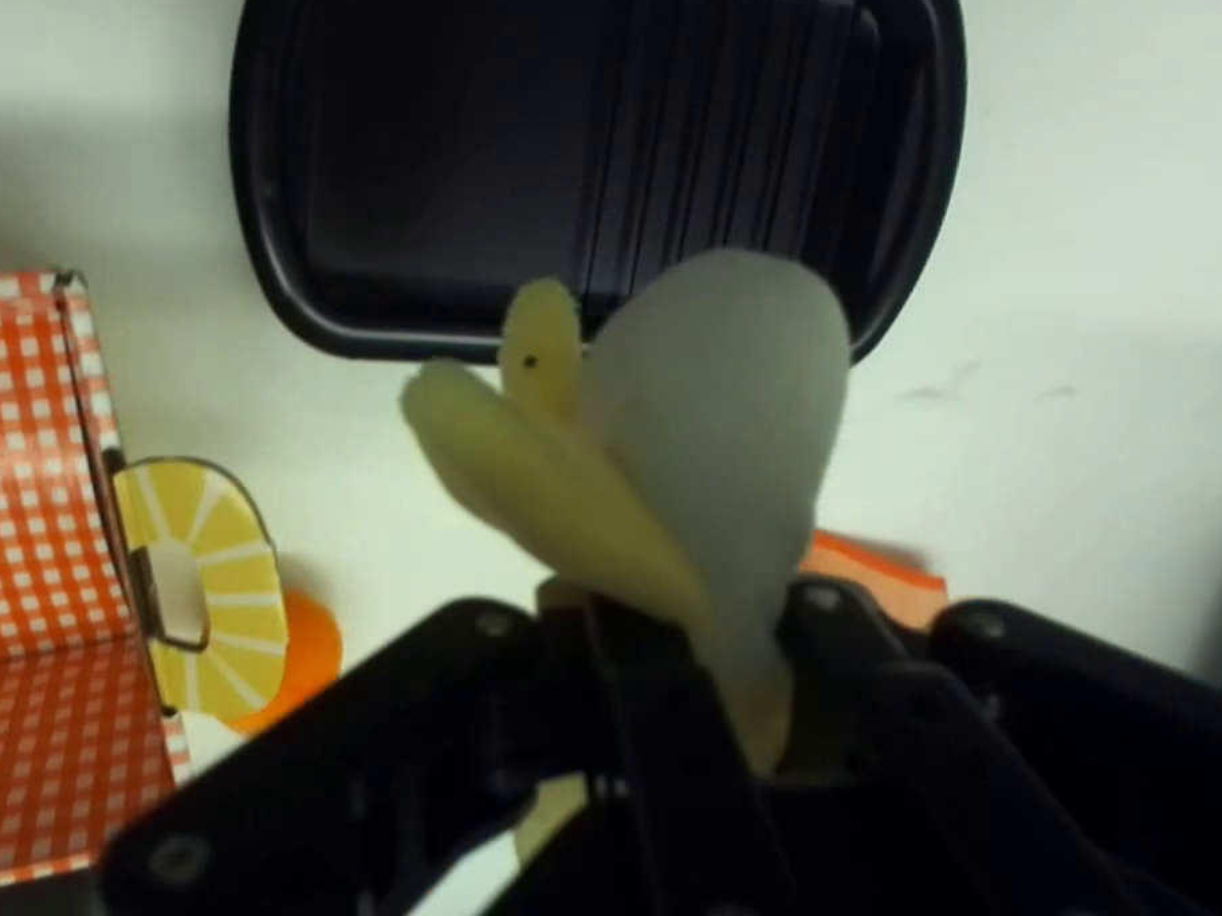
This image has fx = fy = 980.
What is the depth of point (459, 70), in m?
0.336
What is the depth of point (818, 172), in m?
0.374
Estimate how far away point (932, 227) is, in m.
0.363
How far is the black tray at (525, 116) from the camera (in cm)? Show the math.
Real span ≈ 25.3 cm
Opposite edges: (232, 155), (957, 155)
Apparent span = 957 − 232 = 725 px
Distance from the camera = focal length × real span / apparent span = 980 × 25.3 / 725 = 34.2 cm
